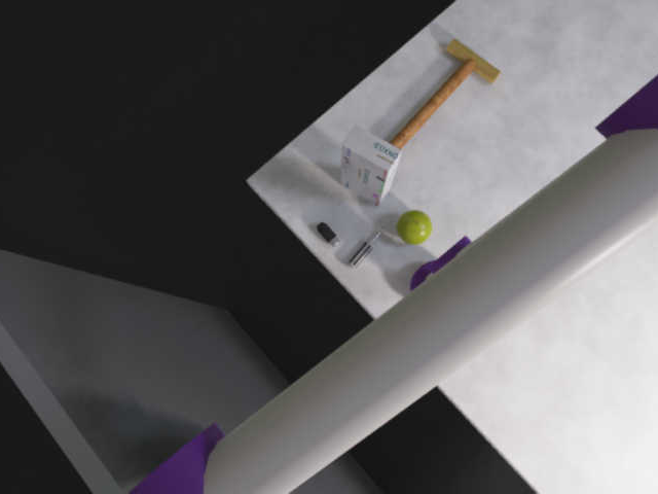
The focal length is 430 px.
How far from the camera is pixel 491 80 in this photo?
81.2 cm

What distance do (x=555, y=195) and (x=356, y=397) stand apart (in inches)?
6.03

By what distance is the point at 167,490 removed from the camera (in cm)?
25.5

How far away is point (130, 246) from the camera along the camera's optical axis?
154.9cm

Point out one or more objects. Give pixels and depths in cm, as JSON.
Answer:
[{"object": "screwdriver", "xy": [363, 251], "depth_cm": 74.9}, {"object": "box", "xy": [368, 165], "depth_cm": 63.7}, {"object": "hammer", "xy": [447, 89], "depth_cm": 80.1}, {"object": "plug", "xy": [328, 234], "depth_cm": 75.4}]

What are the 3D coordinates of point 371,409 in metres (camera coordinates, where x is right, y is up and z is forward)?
(0.024, -0.090, 0.239)

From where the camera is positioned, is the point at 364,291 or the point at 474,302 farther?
the point at 364,291

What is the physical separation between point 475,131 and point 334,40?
110.8 centimetres

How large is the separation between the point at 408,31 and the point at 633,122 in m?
1.687

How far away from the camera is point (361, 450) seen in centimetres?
138.7

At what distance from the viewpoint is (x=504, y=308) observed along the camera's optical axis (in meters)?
0.225

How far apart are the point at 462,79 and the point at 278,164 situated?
0.380 meters

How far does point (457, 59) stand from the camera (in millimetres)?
833

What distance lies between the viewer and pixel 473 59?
0.813 metres

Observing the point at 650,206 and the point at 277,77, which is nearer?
the point at 650,206

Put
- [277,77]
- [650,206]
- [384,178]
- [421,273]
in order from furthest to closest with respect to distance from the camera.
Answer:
[277,77] > [421,273] > [384,178] > [650,206]

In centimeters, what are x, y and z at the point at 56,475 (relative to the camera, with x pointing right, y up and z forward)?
(-89.0, -74.6, 139.2)

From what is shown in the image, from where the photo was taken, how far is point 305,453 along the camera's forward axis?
0.245 metres
